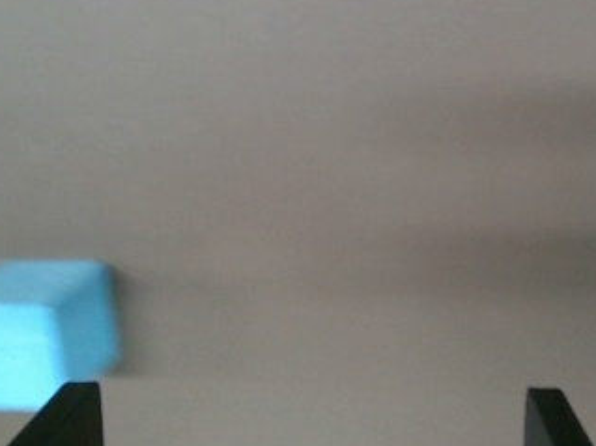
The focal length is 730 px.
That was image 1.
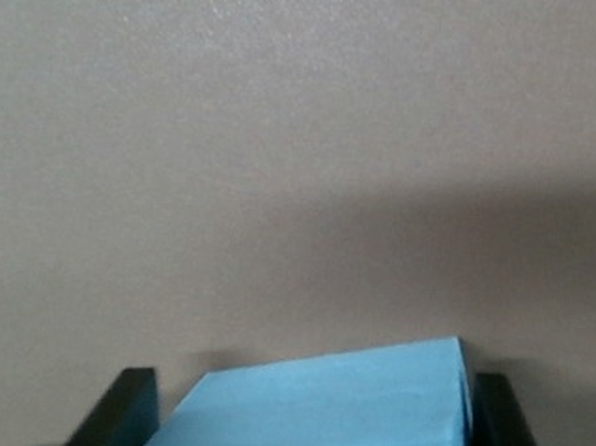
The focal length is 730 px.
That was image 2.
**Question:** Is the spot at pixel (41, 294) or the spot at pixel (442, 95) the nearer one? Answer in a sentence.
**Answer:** Comparing how far the spot at pixel (41, 294) and the spot at pixel (442, 95) are from the camera, the nearer is the spot at pixel (442, 95).

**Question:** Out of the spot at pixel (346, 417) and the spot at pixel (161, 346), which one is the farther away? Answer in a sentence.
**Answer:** Out of the spot at pixel (346, 417) and the spot at pixel (161, 346), the one further from the camera is the spot at pixel (161, 346).

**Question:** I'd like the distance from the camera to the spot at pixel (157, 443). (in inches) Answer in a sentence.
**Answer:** The z-distance from the camera to the spot at pixel (157, 443) is 5.8 inches.

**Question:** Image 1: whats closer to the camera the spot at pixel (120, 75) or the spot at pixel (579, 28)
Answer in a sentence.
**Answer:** Of the spot at pixel (120, 75) and the spot at pixel (579, 28), the one in front from the camera's view is the spot at pixel (579, 28).

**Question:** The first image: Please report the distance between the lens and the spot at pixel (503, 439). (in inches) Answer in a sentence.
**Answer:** Measured from the camera, the spot at pixel (503, 439) is 16.5 inches away.

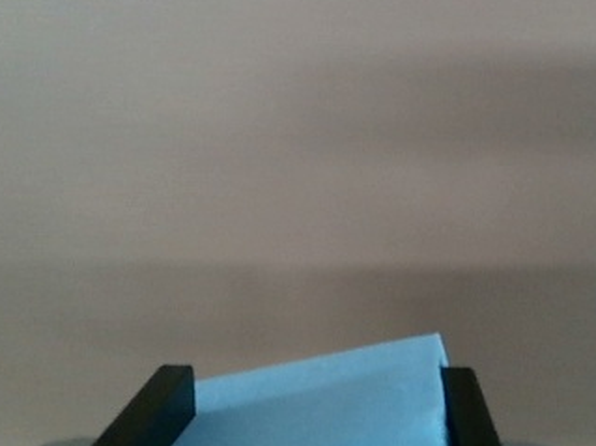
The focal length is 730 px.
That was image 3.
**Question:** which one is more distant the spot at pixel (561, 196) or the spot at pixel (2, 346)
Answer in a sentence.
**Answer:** For the spot at pixel (561, 196) versus the spot at pixel (2, 346), the deeper object is the spot at pixel (2, 346).

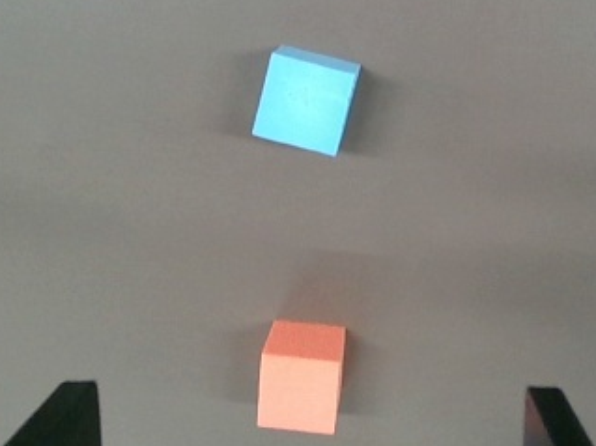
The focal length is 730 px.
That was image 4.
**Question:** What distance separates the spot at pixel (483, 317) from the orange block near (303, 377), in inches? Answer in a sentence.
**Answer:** As the crow flies, the spot at pixel (483, 317) to the orange block near (303, 377) is 6.1 inches.

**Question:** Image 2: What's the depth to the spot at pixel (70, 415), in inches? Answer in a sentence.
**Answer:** Looking through the camera, the spot at pixel (70, 415) is about 7.4 inches away.

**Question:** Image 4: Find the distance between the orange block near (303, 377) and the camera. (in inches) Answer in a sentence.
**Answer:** The picture puts the orange block near (303, 377) at a depth of 22.2 inches.

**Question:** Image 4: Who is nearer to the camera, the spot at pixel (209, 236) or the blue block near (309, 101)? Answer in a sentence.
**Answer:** Comparing the spot at pixel (209, 236) and the blue block near (309, 101), the smaller distance from the camera belongs to the blue block near (309, 101).

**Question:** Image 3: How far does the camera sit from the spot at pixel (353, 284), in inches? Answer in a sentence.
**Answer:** From where the picture was taken, the spot at pixel (353, 284) is about 10.3 inches away.

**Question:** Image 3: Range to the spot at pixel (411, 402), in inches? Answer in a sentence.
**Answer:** The spot at pixel (411, 402) is at a depth of 5.8 inches.

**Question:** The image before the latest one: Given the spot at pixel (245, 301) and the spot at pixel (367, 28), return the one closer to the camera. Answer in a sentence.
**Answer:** Of the spot at pixel (245, 301) and the spot at pixel (367, 28), the one in front from the camera's view is the spot at pixel (367, 28).

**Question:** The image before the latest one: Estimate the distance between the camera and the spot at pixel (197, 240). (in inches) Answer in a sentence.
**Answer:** The z-distance from the camera to the spot at pixel (197, 240) is 10.4 inches.

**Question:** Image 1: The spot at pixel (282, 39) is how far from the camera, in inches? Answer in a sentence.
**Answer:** Relative to the camera, the spot at pixel (282, 39) sits at a depth of 14.5 inches.

